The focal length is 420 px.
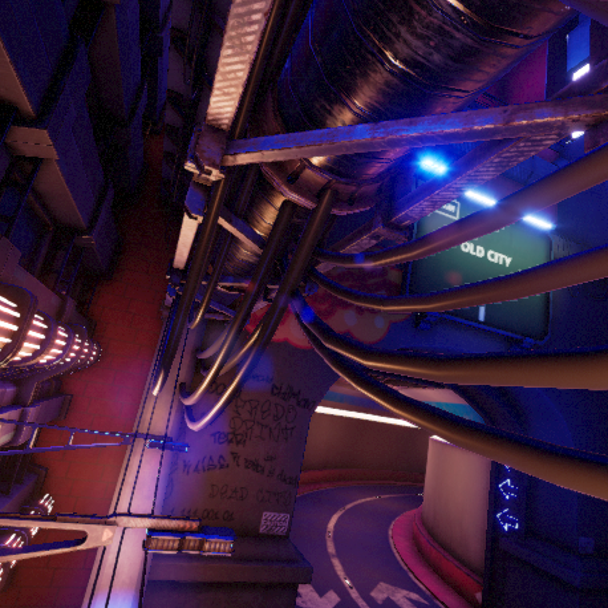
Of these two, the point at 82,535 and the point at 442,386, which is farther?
the point at 442,386

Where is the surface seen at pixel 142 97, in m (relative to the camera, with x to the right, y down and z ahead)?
(-4.23, -5.50, 11.38)

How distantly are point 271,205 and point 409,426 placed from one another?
64.1m

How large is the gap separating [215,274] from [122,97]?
7.06 m

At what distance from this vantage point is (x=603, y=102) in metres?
2.03

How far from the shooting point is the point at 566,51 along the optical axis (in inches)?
1261

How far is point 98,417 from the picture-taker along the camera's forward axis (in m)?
14.9

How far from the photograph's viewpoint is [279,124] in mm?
3707

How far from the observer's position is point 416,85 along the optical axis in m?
2.56

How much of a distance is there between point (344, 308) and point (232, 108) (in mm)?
13368

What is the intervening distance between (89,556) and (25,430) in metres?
6.99

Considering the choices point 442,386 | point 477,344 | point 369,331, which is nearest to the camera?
point 369,331

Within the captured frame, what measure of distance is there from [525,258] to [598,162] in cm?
1952

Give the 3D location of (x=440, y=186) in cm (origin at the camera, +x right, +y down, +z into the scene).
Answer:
(116, -100, 346)

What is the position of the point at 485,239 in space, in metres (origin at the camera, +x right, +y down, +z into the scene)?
(8.05, -2.86, 18.06)

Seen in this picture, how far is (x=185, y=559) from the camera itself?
41.9 ft

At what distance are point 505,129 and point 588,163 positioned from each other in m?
0.90

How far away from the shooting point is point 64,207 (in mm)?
8844

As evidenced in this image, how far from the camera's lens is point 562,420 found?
62.2 feet

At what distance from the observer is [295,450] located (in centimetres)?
1477

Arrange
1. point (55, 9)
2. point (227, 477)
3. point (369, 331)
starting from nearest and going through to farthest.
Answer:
point (55, 9), point (227, 477), point (369, 331)

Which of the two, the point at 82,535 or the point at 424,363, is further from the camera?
the point at 82,535
